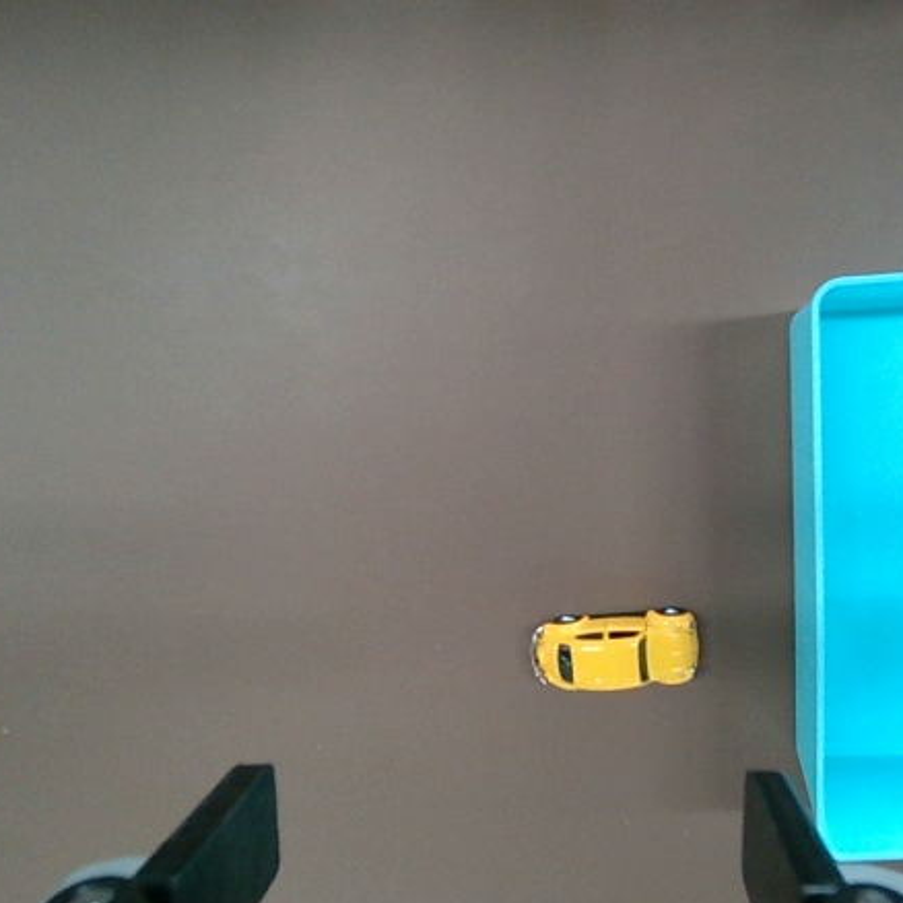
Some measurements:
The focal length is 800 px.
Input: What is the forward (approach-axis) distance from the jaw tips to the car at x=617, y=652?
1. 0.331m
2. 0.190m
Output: 1
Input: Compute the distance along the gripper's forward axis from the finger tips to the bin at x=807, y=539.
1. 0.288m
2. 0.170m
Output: 1
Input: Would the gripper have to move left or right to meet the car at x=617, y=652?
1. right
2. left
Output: 1
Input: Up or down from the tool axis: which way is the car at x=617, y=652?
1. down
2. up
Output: 1
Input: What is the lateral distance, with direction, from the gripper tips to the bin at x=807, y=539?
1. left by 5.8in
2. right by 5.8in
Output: 2
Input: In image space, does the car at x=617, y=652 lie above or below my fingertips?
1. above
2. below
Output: 1
